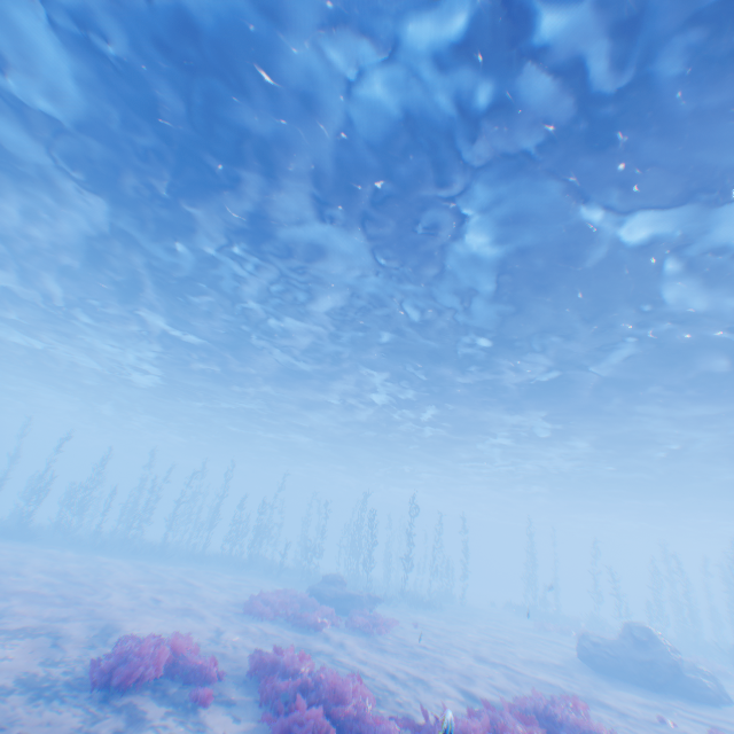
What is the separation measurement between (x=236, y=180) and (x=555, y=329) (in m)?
13.4

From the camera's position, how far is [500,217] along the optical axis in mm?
11070

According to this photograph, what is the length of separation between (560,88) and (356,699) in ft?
44.5

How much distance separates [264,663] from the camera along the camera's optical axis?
896 centimetres

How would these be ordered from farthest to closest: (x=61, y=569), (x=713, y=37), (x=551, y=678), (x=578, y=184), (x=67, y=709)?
(x=61, y=569)
(x=551, y=678)
(x=578, y=184)
(x=713, y=37)
(x=67, y=709)

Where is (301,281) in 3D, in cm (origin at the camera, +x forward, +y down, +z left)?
(1546, -360, 278)

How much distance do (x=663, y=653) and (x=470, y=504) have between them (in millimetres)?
50137

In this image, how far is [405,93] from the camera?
8.51 m

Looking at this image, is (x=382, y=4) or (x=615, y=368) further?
(x=615, y=368)

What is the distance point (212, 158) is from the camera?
35.7 ft

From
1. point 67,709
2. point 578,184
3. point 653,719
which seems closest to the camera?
point 67,709

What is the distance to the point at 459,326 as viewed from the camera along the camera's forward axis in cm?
1650

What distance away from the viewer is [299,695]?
7023 mm

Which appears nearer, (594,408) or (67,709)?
(67,709)

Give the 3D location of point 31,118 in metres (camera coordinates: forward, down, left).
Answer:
(10.66, -7.21, 9.75)

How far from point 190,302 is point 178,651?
48.0ft

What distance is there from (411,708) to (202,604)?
1041 cm

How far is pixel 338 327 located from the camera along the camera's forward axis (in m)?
18.3

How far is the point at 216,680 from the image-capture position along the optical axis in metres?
8.23

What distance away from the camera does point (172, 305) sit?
1902cm

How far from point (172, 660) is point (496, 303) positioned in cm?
1466

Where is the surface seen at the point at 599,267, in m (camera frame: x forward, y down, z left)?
(12.19, -3.29, -7.71)

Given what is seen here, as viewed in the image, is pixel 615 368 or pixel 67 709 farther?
pixel 615 368
